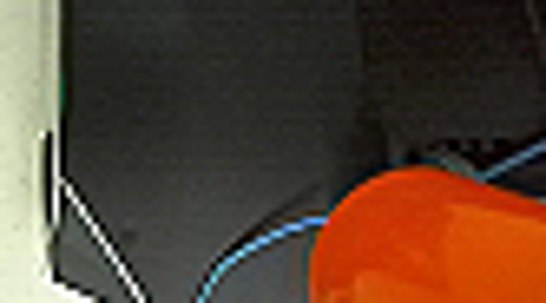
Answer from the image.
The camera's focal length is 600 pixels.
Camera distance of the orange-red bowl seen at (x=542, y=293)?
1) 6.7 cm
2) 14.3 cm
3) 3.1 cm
2

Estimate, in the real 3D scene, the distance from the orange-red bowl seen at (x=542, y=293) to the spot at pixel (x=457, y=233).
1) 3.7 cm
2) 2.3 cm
1

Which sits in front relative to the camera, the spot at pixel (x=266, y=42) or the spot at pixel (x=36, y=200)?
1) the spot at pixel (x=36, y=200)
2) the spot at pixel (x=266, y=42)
2

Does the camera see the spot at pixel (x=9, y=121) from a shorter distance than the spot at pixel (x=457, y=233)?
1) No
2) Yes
1

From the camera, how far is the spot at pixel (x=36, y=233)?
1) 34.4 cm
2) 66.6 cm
2

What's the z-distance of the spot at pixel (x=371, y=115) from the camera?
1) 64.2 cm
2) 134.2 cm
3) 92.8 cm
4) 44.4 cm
4

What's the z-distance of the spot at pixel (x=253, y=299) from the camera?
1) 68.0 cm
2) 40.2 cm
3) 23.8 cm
2

